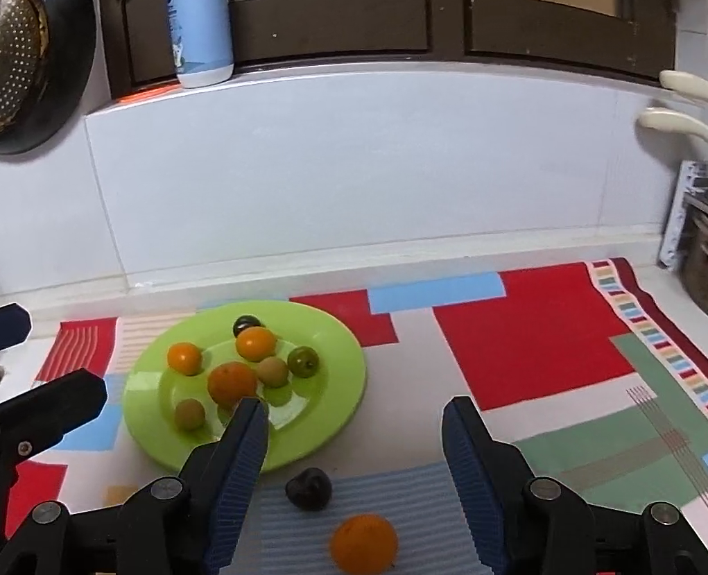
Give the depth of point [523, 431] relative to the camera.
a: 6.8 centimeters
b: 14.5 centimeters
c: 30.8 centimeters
c
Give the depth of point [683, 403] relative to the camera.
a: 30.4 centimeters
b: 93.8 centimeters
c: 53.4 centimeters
a
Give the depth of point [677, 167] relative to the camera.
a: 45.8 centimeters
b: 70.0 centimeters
a
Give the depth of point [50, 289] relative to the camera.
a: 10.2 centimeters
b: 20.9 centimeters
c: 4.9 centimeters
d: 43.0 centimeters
d
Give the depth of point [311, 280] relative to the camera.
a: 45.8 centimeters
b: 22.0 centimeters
a
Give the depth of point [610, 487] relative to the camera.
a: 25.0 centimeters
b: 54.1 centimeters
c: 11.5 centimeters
a
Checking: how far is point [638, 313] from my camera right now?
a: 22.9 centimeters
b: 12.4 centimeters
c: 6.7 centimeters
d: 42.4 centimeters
d
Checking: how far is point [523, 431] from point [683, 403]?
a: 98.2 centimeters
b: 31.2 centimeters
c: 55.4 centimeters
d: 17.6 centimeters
d
